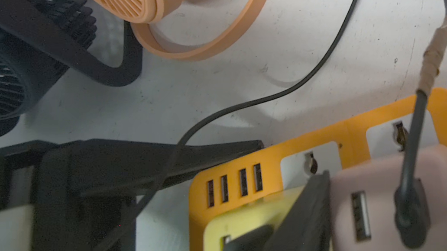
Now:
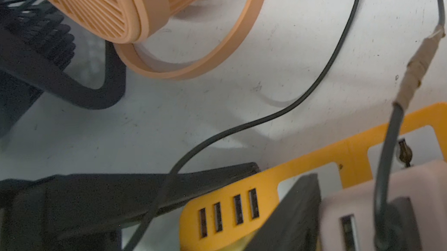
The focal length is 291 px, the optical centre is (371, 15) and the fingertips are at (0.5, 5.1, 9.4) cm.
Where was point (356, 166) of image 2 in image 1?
[355, 146]
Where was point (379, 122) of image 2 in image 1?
[378, 104]
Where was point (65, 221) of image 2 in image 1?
[86, 181]
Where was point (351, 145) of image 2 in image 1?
[351, 126]
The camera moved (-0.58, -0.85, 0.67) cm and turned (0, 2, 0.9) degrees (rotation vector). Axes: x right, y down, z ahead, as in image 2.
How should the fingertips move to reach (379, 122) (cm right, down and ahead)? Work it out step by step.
In image 1: (378, 104)
Lens distortion: small, but non-square pixels can throw off triangulation
Estimated depth ≈ 16.9 cm
Right of the camera ≈ 0.4 cm
Down from the camera ≈ 5.8 cm
Offset = (right, down, depth) − fingertips = (0.4, 5.8, 16.9) − (0.5, 5.1, 9.4) = (-0.1, 0.7, 7.5) cm
Between the fingers? no
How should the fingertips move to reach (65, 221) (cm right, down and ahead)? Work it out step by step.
In image 1: (86, 181)
Lens distortion: small
Corrected for the turn = (86, 181) rotated by (0, -2, -0.9) degrees = (68, 192)
Disparity in y = 192 − 221 = -29 px
Pixels from centre = 192 − 15 = 177 px
Depth = (focal length × move down − pixels from centre × move ahead) ÷ disparity = (291 × (-0.85) − 177 × 0.67) ÷ (-29) = (-247.35 − 118.59) ÷ (-29) = -365.94 ÷ (-29) = 12.6 cm
Right of the camera ≈ -13.4 cm
Down from the camera ≈ 8.3 cm
Offset = (right, down, depth) − fingertips = (-13.4, 8.3, 12.6) − (0.5, 5.1, 9.4) = (-13.9, 3.2, 3.2) cm
Between the fingers? no
